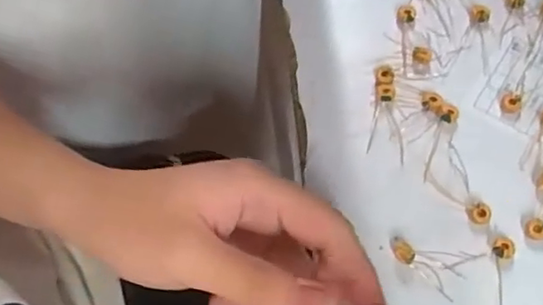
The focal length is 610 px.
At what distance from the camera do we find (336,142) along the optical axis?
1.143 ft

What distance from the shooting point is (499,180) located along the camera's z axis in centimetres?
33.8

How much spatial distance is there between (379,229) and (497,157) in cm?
8.2

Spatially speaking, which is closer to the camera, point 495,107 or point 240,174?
point 240,174

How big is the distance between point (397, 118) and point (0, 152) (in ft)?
0.702

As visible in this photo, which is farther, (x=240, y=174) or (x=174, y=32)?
(x=174, y=32)

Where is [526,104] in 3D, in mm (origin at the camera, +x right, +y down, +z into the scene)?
(151, -28, 358)

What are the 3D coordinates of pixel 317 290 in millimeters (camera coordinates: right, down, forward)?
(18, 55, 242)

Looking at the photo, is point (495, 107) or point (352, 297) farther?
point (495, 107)

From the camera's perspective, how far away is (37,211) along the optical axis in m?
0.275

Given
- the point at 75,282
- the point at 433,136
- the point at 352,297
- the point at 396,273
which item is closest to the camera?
the point at 352,297

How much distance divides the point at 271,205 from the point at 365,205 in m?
0.089

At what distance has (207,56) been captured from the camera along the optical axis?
0.471m

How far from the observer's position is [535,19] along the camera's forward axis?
0.381 meters

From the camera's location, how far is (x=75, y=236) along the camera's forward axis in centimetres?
26.5

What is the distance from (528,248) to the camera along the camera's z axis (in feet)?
1.067

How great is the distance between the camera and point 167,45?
17.84 inches

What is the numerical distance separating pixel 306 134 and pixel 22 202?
159mm

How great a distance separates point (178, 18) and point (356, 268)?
0.255 meters

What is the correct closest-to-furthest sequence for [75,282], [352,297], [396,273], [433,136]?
[352,297]
[396,273]
[433,136]
[75,282]

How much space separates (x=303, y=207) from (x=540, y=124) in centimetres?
17.4

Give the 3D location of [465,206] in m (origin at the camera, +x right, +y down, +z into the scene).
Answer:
(0.106, 0.030, 0.332)

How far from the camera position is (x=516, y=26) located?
381 mm
